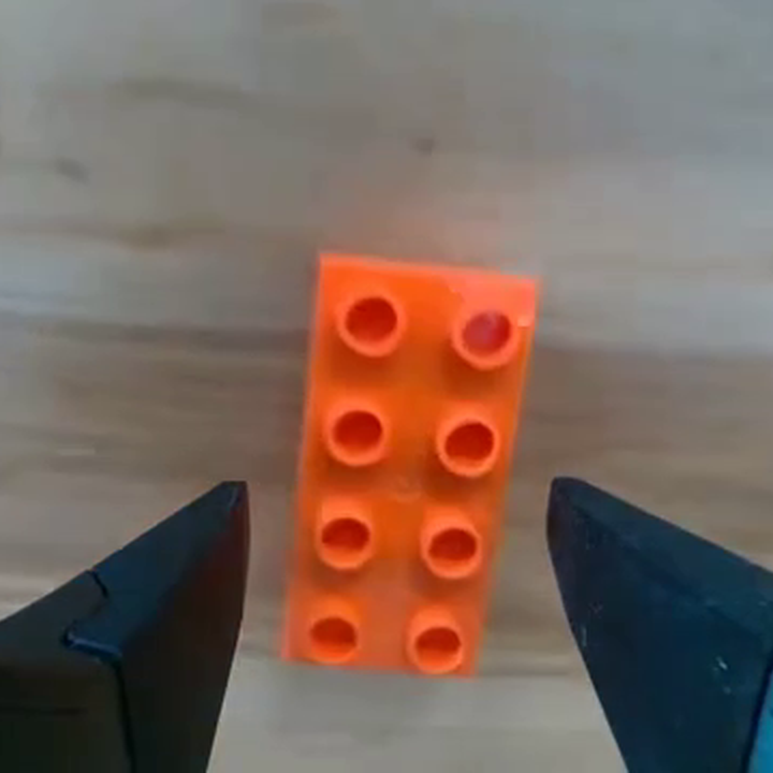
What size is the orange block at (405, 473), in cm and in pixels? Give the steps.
True span ≈ 6.2 cm
Edge pixels: (382, 669), (430, 266)
Span in pixels = √((430 − 382)² + (669 − 266)²) = 406 px
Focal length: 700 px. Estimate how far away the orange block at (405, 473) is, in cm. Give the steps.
Depth = focal length × true span / span in pixels = 700 × 6.2 / 406 = 10.7 cm
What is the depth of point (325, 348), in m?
0.099
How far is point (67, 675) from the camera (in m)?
0.050
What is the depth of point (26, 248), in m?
0.118
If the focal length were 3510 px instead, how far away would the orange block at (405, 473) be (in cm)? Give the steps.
Depth = focal length × true span / span in pixels = 3510 × 6.2 / 406 = 53.6 cm
